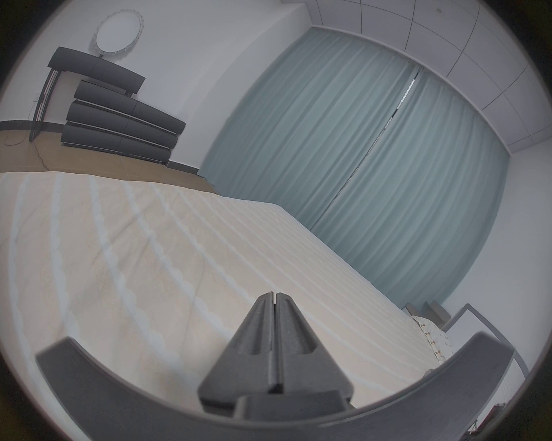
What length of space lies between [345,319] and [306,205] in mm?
1123

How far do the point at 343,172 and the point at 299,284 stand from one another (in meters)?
1.197

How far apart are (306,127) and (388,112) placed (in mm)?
851

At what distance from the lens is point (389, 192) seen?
1099 mm

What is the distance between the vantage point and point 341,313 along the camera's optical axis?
363 mm

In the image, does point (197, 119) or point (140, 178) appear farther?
point (197, 119)

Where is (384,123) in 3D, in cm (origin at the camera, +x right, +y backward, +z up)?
(102.7, -104.7, 91.6)

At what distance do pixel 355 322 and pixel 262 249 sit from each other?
0.357 m

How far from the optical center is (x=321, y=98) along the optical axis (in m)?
1.247

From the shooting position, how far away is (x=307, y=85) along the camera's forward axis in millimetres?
1277

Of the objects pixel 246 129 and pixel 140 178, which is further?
pixel 246 129

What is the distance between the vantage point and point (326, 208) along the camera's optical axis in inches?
51.87

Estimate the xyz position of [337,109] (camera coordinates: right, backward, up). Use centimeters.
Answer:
(62.2, -120.4, 110.4)

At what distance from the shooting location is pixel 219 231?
14.10 inches

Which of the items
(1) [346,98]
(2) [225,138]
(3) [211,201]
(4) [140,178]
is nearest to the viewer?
(3) [211,201]

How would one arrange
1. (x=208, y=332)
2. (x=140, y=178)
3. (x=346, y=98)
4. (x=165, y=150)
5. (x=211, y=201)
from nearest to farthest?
(x=208, y=332)
(x=211, y=201)
(x=140, y=178)
(x=346, y=98)
(x=165, y=150)

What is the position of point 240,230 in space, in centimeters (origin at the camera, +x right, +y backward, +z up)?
(-10.4, -43.0, -3.0)

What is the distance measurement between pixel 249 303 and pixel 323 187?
127.3 centimetres

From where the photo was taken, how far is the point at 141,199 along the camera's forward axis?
246 mm

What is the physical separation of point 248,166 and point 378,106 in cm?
150.8

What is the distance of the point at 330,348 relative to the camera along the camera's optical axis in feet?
0.736

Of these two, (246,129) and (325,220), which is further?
(246,129)

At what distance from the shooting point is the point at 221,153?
1771 millimetres
